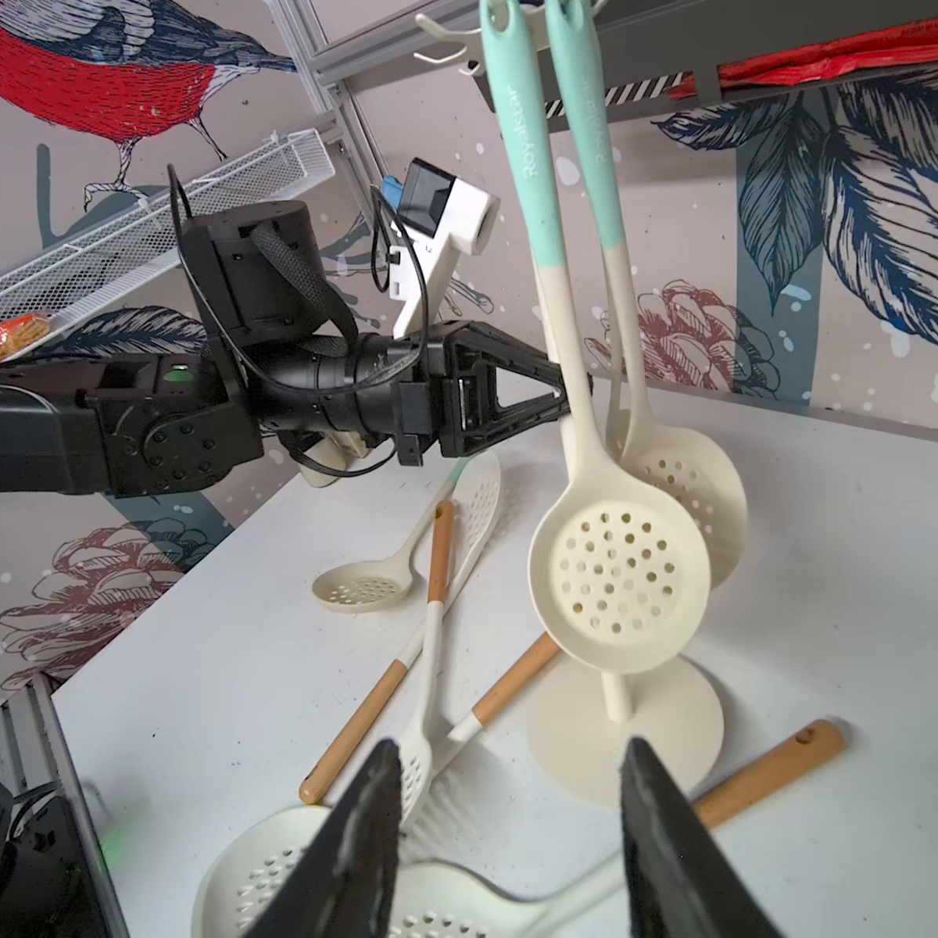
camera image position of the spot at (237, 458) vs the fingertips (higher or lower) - Higher.
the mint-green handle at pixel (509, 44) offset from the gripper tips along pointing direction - 172mm.
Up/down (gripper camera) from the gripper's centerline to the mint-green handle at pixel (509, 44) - Up.
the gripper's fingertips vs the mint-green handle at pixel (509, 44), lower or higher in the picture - Lower.
